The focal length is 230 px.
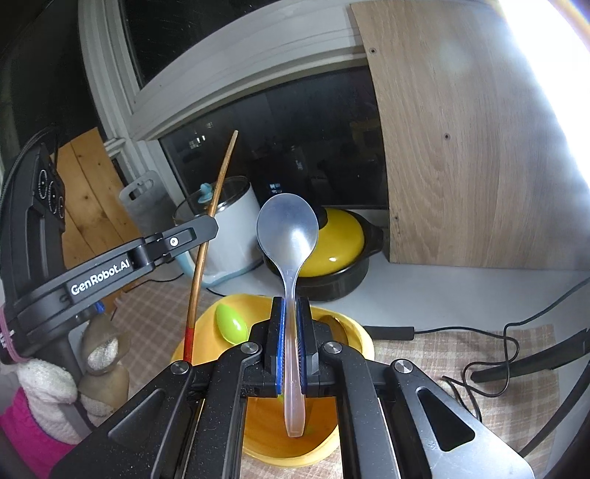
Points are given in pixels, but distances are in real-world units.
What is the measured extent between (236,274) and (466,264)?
1.366 feet

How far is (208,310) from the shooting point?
0.185 metres

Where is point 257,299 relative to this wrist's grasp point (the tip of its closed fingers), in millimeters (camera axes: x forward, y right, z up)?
(55, -29, -8)

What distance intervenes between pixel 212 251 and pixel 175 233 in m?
0.262

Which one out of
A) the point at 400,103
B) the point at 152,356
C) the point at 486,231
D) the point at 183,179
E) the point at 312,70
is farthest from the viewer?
the point at 183,179

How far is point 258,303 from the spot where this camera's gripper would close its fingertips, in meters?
0.065

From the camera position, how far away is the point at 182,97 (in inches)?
14.20

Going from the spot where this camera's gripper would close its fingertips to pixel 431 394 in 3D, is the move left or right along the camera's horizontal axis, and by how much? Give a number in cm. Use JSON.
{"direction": "right", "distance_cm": 4.3}

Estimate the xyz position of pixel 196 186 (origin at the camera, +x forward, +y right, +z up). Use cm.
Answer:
(62.0, -28.1, 17.6)

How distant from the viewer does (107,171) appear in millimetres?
436

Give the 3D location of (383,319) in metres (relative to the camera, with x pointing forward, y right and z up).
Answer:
(0.280, 0.125, -0.101)

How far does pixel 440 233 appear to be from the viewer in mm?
288

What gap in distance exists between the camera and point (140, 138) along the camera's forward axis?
487 mm

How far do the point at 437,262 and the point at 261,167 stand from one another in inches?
16.17

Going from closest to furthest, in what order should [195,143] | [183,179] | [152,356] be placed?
[152,356]
[195,143]
[183,179]

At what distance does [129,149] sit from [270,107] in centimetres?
44.6

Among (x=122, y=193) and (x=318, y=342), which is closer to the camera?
(x=318, y=342)

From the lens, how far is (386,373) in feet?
0.220

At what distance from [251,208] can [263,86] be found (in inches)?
9.18

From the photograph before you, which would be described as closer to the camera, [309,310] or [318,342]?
[318,342]

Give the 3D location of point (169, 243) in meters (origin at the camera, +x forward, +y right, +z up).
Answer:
(0.125, -0.074, 0.001)

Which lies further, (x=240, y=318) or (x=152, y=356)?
(x=152, y=356)

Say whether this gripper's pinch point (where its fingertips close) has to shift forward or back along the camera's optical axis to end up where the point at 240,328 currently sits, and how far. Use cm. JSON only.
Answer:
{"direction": "forward", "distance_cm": 6.2}

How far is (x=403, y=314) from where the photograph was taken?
0.905ft

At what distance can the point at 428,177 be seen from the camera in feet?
0.839

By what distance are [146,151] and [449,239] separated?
0.757 m

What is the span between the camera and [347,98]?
0.325 metres
